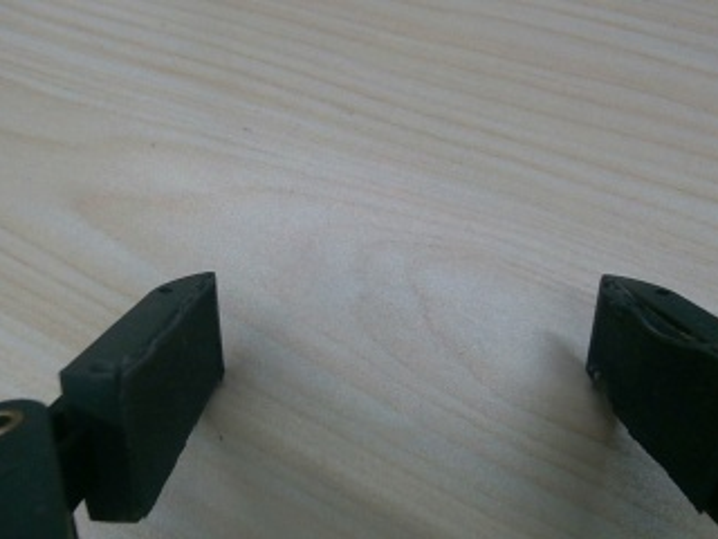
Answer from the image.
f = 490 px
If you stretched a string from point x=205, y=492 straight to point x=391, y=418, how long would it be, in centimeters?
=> About 3.8 cm
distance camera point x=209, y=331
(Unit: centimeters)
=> About 8.4 cm
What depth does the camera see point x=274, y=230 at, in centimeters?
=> About 12.1 cm
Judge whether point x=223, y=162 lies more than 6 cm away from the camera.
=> Yes
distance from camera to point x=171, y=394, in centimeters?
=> About 7.0 cm
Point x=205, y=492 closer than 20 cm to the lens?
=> Yes
